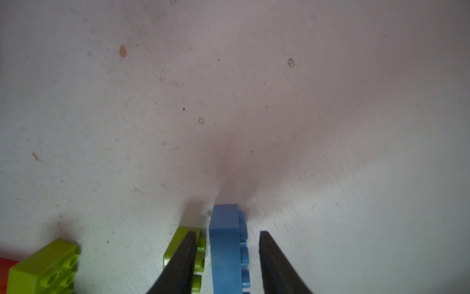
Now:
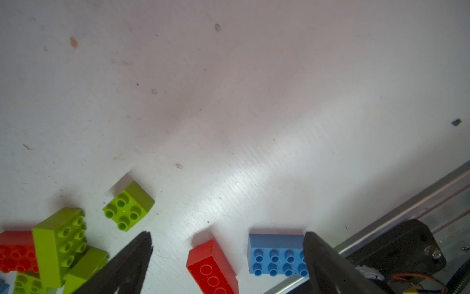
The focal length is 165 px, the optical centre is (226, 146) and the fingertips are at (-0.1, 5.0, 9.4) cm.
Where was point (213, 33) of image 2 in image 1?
[284, 69]
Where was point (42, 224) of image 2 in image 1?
[26, 262]
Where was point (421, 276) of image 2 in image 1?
out of view
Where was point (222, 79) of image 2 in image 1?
[285, 120]
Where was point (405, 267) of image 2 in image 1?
out of view
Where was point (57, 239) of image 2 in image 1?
[37, 288]
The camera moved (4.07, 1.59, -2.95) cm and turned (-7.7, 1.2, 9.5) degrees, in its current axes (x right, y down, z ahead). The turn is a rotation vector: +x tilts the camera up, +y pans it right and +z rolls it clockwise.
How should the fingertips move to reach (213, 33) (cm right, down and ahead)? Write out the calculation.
In image 1: (284, 69)
Lens distortion: small
With the camera's turn undone = (284, 69) rotated by (7.7, -1.2, -9.5) degrees = (268, 32)
Shift in x = 268 - 213 = 55 px
Pixels from centre = 268 - 226 = 42 px
Depth = (focal length × move right - pixels from centre × move ahead) / shift = (165 × 4.07 - 42 × (-2.95)) / 55 = (671.55 - (-123.9)) / 55 = 795.45 / 55 = 14.5 cm
Right of the camera ≈ -1.1 cm
Down from the camera ≈ -9.3 cm
From the fingertips = (right, down, depth) - fingertips = (-1.1, -9.3, 14.5) - (-0.1, 5.0, 9.4) = (-1.0, -14.3, 5.1) cm
Between the fingers? no
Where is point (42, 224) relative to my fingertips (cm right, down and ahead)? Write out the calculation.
In image 1: (26, 262)
Lens distortion: small
With the camera's turn undone = (26, 262) rotated by (7.7, -1.2, -9.5) degrees = (55, 262)
Shift in y = 262 - 224 = 38 px
Pixels from centre = 262 - 146 = 116 px
Depth = (focal length × move down - pixels from centre × move ahead) / shift = (165 × 1.59 - 116 × (-2.95)) / 38 = (262.35 - (-342.2)) / 38 = 604.55 / 38 = 15.9 cm
Right of the camera ≈ -17.7 cm
Down from the camera ≈ 7.1 cm
From the fingertips = (right, down, depth) - fingertips = (-17.7, 7.1, 15.9) - (-0.1, 5.0, 9.4) = (-17.6, 2.1, 6.5) cm
Between the fingers? no
